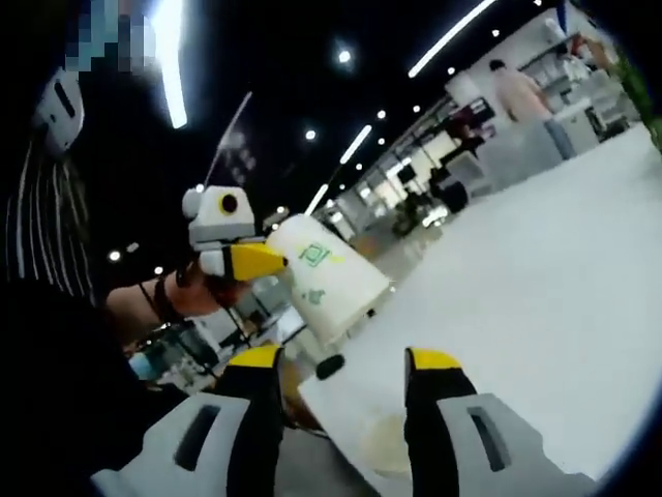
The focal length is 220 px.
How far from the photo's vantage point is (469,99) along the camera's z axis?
328.3 centimetres

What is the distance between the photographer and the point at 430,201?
5112 millimetres

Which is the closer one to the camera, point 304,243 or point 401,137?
point 304,243

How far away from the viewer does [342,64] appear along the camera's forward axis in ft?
7.04

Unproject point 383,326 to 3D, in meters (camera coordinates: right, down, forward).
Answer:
(0.120, 0.219, 0.610)

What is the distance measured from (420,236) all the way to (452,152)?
7.430ft

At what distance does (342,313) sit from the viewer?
12.1 cm

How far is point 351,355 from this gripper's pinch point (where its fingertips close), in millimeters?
501

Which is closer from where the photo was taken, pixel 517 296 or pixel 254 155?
pixel 517 296

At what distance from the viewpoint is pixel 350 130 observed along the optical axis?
3940mm

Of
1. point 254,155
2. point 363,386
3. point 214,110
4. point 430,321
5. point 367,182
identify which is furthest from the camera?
point 367,182

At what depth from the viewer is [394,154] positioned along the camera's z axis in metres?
5.31

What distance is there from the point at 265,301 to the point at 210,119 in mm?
5012

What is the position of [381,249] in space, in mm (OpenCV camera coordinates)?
(975, -75, 5457)

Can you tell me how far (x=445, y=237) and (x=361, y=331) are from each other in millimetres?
600

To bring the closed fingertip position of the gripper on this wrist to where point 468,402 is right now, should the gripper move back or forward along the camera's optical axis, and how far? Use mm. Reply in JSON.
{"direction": "back", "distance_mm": 74}

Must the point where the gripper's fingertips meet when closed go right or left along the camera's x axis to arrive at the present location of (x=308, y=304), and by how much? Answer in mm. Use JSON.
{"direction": "left", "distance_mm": 32}

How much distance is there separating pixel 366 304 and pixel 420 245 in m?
4.40

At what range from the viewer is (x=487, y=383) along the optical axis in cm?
21.7

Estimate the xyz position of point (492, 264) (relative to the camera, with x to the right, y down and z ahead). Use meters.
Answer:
(0.390, 0.033, 0.473)

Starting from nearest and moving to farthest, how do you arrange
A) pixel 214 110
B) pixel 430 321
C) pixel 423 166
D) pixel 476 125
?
pixel 430 321 → pixel 214 110 → pixel 476 125 → pixel 423 166

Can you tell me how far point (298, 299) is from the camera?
0.14 metres

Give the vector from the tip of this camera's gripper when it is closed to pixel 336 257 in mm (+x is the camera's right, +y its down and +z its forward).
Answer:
(-15, -52, 9)

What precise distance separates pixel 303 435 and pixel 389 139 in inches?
237.55

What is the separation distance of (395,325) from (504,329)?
0.33m

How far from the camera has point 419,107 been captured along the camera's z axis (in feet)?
13.76

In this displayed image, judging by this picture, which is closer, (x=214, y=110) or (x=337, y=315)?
(x=337, y=315)
